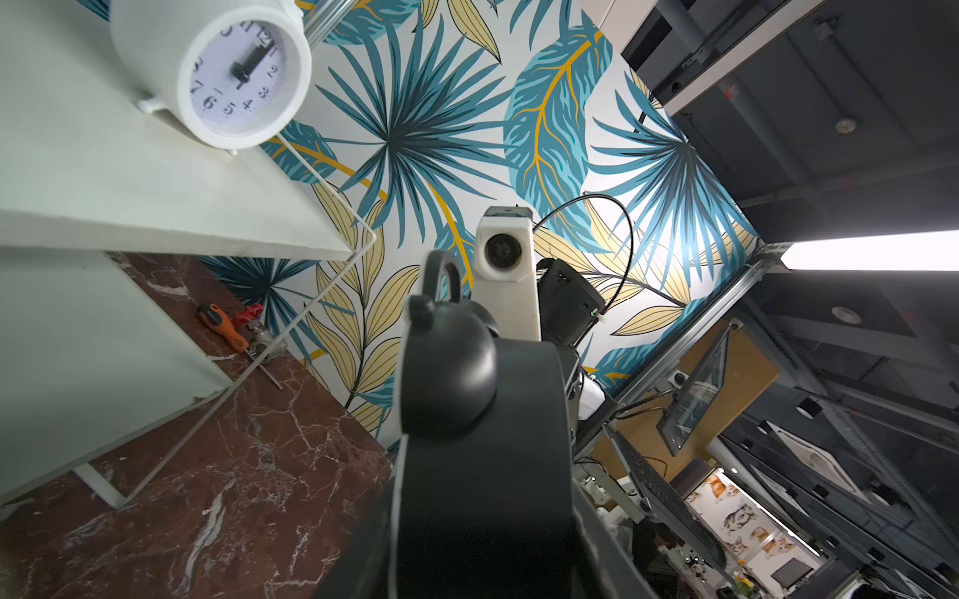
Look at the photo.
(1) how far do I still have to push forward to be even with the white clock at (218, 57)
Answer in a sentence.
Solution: Looking down the gripper's axis, the fingertips are behind the white clock at (218, 57) by 16.1 cm.
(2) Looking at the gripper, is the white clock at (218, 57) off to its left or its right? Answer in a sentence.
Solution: Compared with the jaws, the white clock at (218, 57) is off to the left.
